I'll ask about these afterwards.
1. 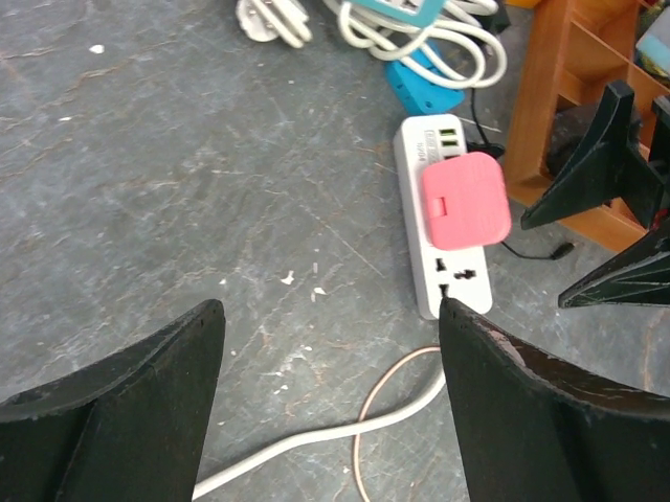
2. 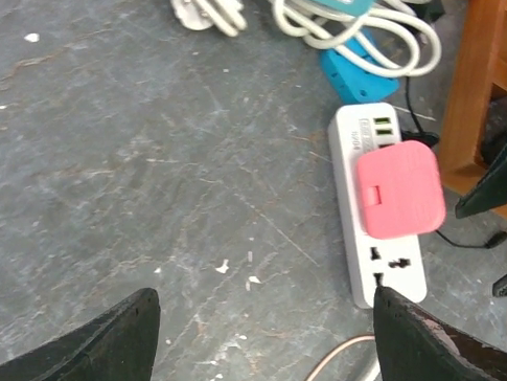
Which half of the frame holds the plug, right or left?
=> Right.
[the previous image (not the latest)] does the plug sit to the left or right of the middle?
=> Right.
